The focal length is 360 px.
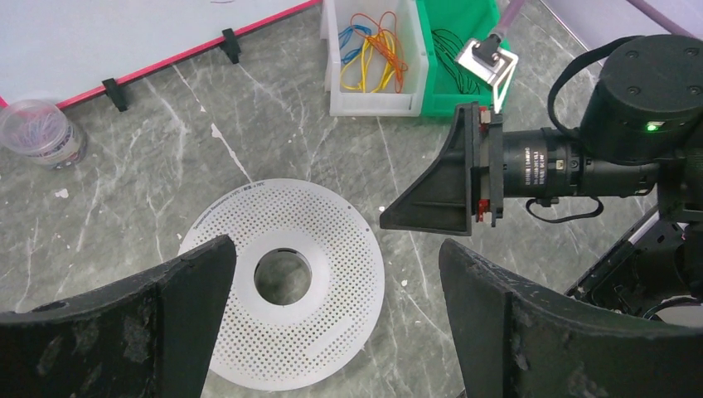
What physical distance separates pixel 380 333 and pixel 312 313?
107mm

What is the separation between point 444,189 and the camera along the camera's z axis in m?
0.285

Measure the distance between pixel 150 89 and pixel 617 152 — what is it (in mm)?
493

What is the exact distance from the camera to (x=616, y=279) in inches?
18.29

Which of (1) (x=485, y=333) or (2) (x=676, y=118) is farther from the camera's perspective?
(2) (x=676, y=118)

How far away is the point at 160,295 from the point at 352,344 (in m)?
0.270

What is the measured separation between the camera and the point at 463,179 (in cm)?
27.5

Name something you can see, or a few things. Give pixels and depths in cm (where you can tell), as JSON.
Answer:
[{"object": "black cable", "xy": [446, 50]}, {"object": "white bin", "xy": [373, 104], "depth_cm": 45.7}, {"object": "green bin", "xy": [439, 104], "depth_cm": 47.2}]

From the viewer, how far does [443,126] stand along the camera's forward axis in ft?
1.671

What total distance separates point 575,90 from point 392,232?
406 mm

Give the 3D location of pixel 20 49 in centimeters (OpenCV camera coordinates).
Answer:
(-34.2, -15.7, 36.7)

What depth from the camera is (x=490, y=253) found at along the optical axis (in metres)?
0.460

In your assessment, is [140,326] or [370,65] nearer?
[140,326]

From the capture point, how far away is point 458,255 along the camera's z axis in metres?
0.122

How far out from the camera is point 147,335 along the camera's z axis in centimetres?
8.5

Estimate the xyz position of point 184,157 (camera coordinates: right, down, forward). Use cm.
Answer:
(-20.0, -5.2, 43.0)

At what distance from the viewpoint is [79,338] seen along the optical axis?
64 millimetres

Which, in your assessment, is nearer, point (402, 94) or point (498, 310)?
point (498, 310)
